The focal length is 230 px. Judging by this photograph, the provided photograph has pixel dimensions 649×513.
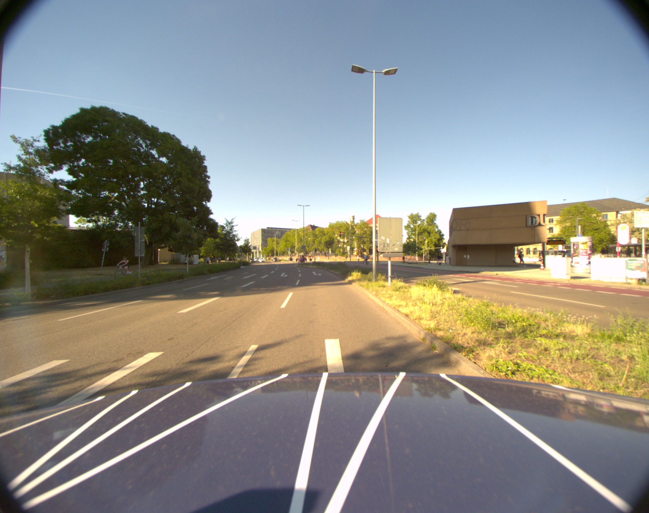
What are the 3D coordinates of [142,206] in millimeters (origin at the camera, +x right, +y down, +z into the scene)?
(-19434, -5506, 24099)

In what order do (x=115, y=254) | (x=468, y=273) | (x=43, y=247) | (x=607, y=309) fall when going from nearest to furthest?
1. (x=607, y=309)
2. (x=43, y=247)
3. (x=468, y=273)
4. (x=115, y=254)

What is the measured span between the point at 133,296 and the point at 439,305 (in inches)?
544

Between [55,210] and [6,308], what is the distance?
152 inches

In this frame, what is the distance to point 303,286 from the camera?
13098mm

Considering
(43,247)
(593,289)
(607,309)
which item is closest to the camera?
(607,309)

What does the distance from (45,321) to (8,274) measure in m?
10.8

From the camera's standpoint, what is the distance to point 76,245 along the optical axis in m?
27.9

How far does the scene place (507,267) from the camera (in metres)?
27.7

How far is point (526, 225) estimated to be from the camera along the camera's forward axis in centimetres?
2609

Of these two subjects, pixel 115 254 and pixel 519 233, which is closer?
pixel 519 233

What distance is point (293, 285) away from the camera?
528 inches

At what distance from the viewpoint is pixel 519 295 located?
953 centimetres

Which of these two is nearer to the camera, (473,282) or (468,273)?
(473,282)

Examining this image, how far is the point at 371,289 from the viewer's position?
1011 centimetres

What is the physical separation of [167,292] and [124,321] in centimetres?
657

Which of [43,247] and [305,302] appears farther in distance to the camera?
[43,247]

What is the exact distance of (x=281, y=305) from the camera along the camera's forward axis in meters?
8.08

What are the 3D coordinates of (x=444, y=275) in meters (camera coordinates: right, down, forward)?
(10.01, 1.37, 19.25)

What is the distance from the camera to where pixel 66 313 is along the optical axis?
7.75 meters

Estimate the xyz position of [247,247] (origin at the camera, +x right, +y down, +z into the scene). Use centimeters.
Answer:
(-1732, -264, 5005)

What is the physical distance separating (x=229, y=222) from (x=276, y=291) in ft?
79.6

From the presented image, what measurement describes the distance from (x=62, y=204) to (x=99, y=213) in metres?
30.0
